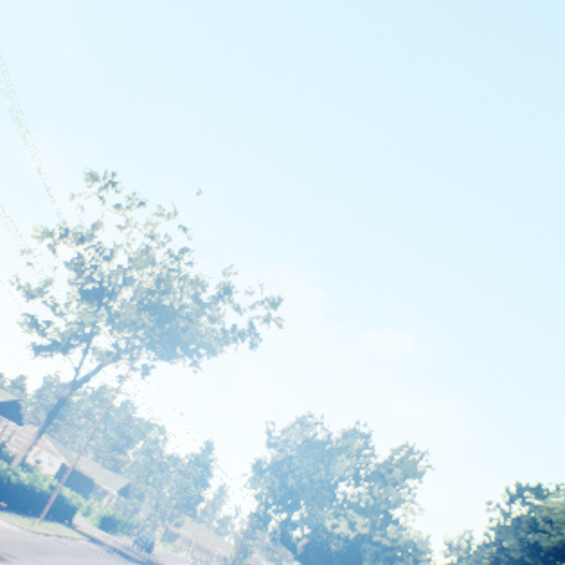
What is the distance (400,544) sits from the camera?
29351 mm

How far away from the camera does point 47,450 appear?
218ft

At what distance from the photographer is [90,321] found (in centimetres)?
3504

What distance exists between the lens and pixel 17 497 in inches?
1213

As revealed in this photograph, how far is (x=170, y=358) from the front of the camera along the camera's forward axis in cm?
4359

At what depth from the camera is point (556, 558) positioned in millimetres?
53355
